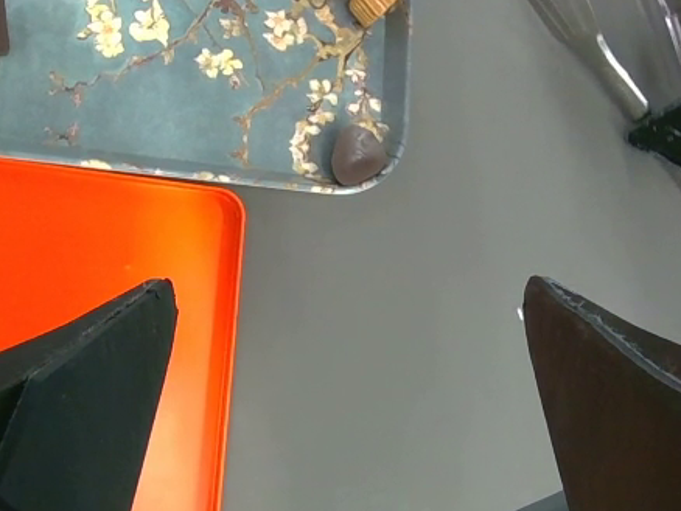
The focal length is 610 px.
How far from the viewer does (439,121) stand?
378 millimetres

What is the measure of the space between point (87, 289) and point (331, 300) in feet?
0.423

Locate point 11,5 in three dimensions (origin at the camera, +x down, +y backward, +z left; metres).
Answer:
(-0.122, -0.288, 0.161)

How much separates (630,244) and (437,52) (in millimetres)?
197

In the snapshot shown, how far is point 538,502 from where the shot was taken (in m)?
0.399

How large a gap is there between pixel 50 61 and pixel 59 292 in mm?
115

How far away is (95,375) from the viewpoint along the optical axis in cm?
10.6

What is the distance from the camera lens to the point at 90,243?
11.85 inches

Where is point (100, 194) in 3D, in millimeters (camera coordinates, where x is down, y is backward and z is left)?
(-30, -303, 120)

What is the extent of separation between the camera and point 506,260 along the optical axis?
1.286 ft

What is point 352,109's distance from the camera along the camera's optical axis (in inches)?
13.94

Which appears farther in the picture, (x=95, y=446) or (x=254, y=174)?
(x=254, y=174)

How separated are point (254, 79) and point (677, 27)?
0.349 meters

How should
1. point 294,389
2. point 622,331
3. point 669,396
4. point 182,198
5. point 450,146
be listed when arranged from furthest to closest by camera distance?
point 450,146 → point 294,389 → point 182,198 → point 622,331 → point 669,396

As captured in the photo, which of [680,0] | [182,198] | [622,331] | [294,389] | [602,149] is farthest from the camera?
[680,0]

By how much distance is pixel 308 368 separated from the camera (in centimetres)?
34.2

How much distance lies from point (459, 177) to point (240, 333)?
0.166 metres

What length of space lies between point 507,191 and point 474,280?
63 millimetres

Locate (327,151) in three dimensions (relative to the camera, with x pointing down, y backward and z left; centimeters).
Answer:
(-6.0, -34.7, 0.8)

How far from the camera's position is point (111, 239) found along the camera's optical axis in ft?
1.000

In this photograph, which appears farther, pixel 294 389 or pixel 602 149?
pixel 602 149

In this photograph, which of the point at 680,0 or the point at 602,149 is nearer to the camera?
the point at 602,149

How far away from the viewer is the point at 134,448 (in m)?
0.125
